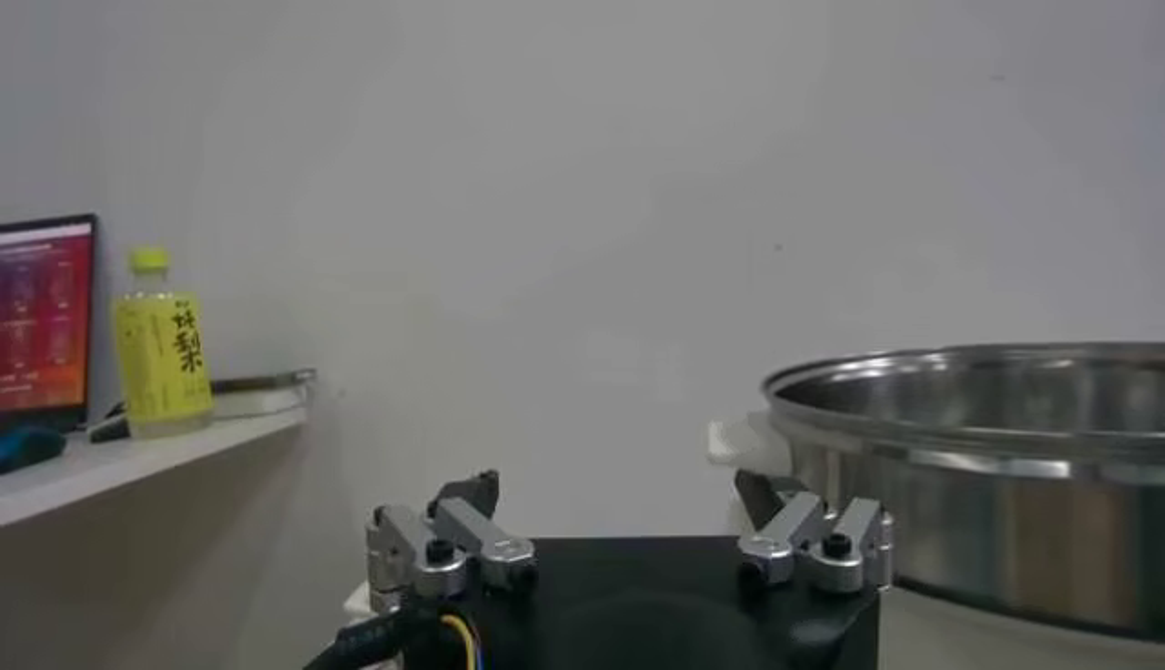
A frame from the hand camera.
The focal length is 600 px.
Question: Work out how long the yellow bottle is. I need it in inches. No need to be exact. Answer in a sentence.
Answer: It measures roughly 6 in.

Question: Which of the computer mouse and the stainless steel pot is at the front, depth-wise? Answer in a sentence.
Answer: The stainless steel pot is the nearer one.

